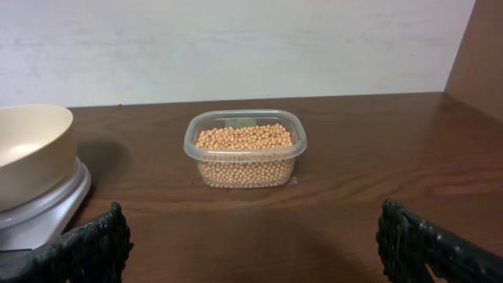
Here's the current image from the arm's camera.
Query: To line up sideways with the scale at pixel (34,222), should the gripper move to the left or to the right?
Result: left
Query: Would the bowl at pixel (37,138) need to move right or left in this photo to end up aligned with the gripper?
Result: right
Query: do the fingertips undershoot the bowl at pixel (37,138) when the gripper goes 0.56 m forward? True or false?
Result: false
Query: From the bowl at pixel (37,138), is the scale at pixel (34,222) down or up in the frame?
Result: down
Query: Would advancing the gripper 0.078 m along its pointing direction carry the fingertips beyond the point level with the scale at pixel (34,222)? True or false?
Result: false
